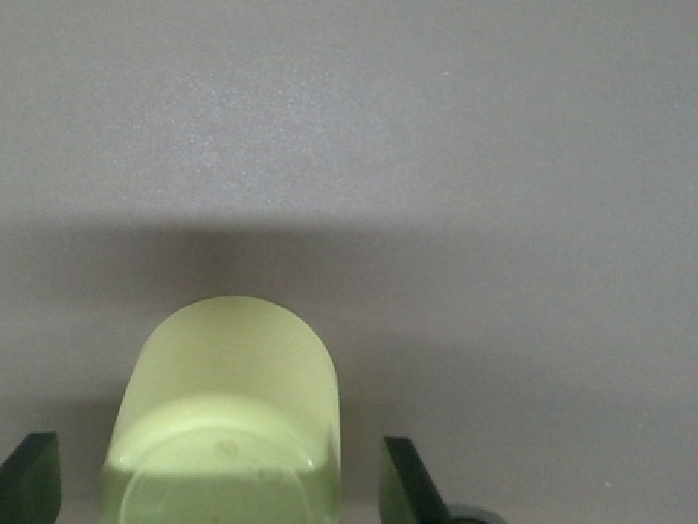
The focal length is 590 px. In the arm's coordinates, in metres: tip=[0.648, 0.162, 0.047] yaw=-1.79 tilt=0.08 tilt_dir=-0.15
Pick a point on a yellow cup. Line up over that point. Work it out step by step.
Yellow cup: at (223, 459)
Where the gripper would land: (225, 454)
Gap right in the image ≈ 0.002 m
Gap up in the image ≈ 0.012 m
Image right, in the arm's axes = (cos(yaw), sin(yaw)) = (cos(-1.79), sin(-1.79)) = (-0.217, -0.976)
Image up, in the arm's axes = (-sin(yaw), cos(yaw)) = (0.976, -0.217)
Move = gap right · image right + gap up · image up = 0.002 · (-0.217, -0.976) + 0.012 · (0.976, -0.217) = (0.011, -0.005) m
New position = tip + move = (0.648, 0.162) + (0.011, -0.005) = (0.659, 0.157) m
Length of the move = √(0.011² + (-0.005)²) = 0.012 m
Lined up to begin with (within 0.02 m)? 0.012 < 0.02, so yes
